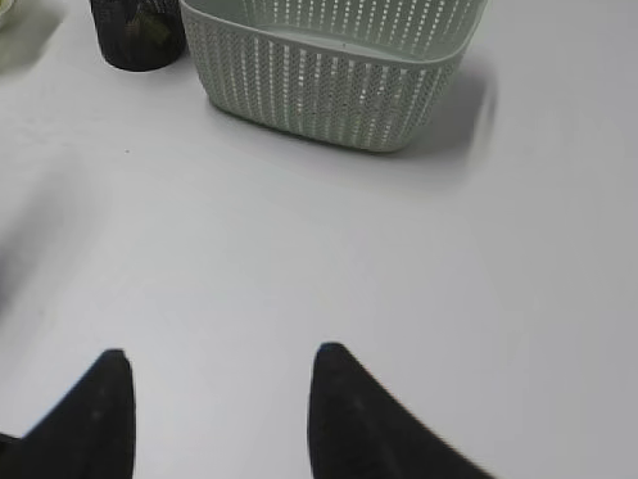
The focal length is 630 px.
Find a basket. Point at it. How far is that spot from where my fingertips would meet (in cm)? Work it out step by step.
Where the fingertips would meet: at (223, 399), depth: about 12.1 cm
Basket: at (348, 64), depth: about 39.5 cm
Forward = object depth - fingertip depth = 39.5 - 12.1 = 27.4 cm
Right of the fingertips: about 7.5 cm
Down from the fingertips: about -15.2 cm
Distance = sqrt(forward^2 + right^2 + down^2) = sqrt(27.4^2 + 7.5^2 + (-15.2)^2) = 32.2 cm
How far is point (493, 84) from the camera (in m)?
0.50
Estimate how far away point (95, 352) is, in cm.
37.1
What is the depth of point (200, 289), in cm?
39.5
